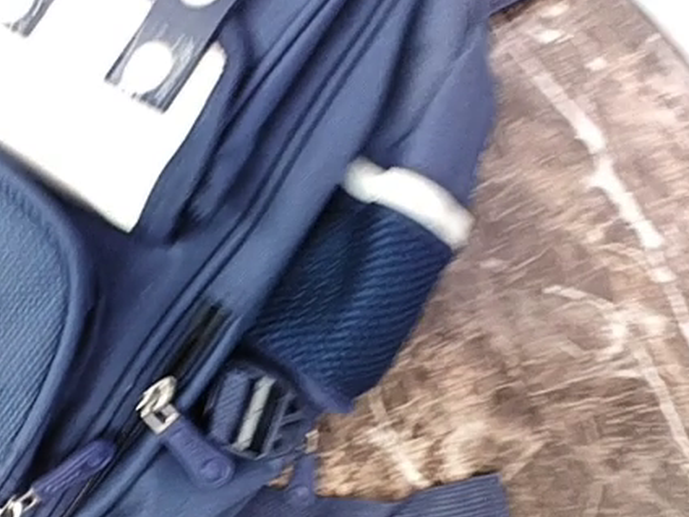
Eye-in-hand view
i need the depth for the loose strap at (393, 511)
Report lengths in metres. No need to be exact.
0.24 m

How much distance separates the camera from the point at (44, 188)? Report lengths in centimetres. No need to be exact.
15 cm

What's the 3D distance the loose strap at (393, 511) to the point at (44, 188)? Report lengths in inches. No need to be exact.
8 in

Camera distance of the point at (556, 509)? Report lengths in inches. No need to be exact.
10 in

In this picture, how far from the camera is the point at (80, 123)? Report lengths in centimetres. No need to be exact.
15 cm

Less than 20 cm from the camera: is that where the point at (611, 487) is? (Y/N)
N

